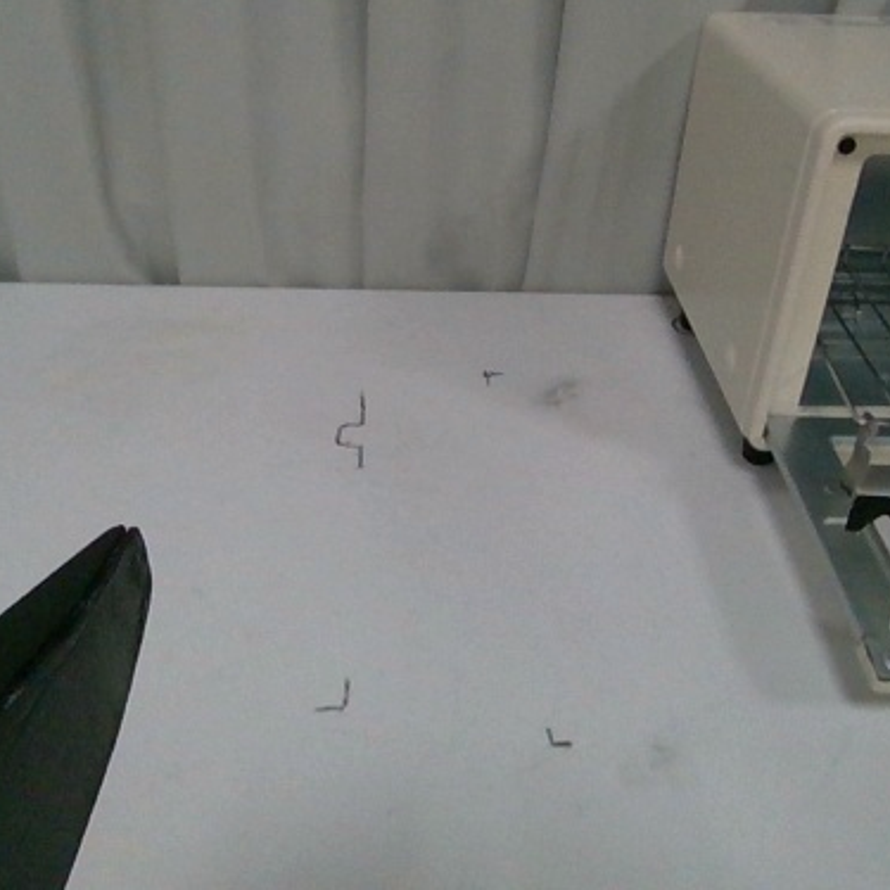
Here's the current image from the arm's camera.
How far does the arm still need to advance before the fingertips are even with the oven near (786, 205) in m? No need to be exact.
0.32 m
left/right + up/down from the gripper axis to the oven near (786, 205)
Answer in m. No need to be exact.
right by 0.15 m, down by 0.09 m
